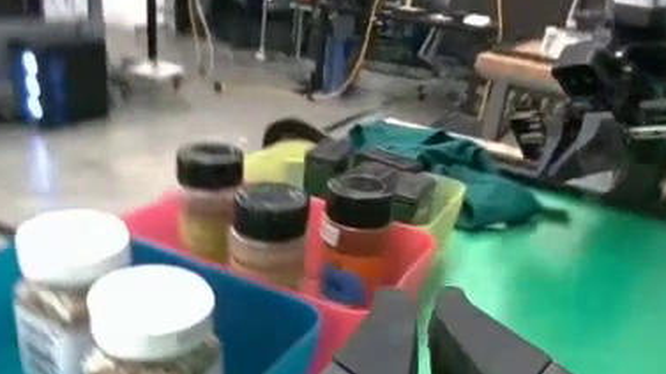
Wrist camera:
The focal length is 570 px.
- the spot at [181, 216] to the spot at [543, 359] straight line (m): 0.36
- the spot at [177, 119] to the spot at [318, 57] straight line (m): 1.05
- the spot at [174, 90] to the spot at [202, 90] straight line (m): 0.23
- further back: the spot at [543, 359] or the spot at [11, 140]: spot at [11, 140]
